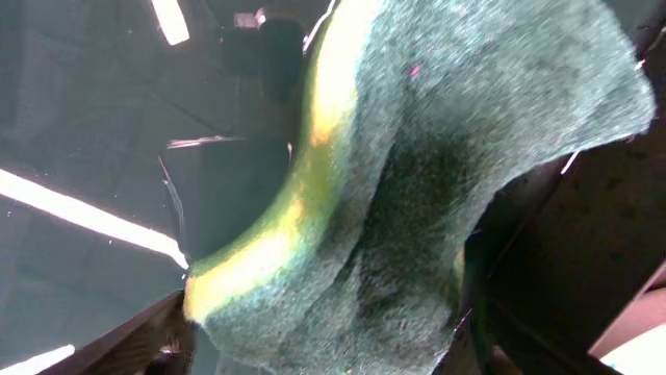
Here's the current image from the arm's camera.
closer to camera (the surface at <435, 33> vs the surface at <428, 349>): the surface at <435, 33>
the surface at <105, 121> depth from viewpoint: 9.0 cm
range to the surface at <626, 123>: 7.1 cm
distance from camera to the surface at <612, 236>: 8.7 cm
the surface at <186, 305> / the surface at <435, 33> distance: 8.5 cm
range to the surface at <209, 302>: 8.1 cm
